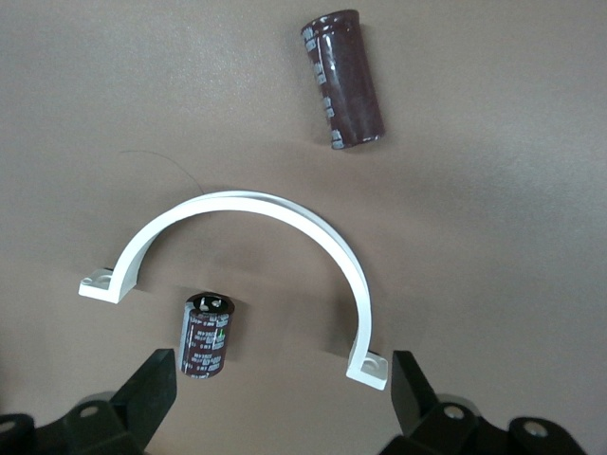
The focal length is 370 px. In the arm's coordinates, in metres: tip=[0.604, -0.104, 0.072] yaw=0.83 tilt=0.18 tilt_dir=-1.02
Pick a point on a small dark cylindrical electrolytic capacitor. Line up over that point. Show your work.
Small dark cylindrical electrolytic capacitor: at (207, 335)
Spot straight below the gripper: (296, 295)
Gap right in the image ≈ -0.052 m
Gap up in the image ≈ -0.014 m
Image right, in the arm's axes = (cos(yaw), sin(yaw)) = (cos(0.83), sin(0.83)) = (0.675, 0.738)
Image up, in the arm's axes = (-sin(yaw), cos(yaw)) = (-0.738, 0.675)
Move = gap right × image right + gap up × image up = -0.052 × (0.675, 0.738) + (-0.014) × (-0.738, 0.675) = (-0.025, -0.048) m
New position = tip + move = (0.604, -0.104) + (-0.025, -0.048) = (0.579, -0.152) m
Length of the move = √((-0.025)² + (-0.048)²) = 0.054 m
Lined up already (within 0.02 m)? 0.054 ≥ 0.02, so no
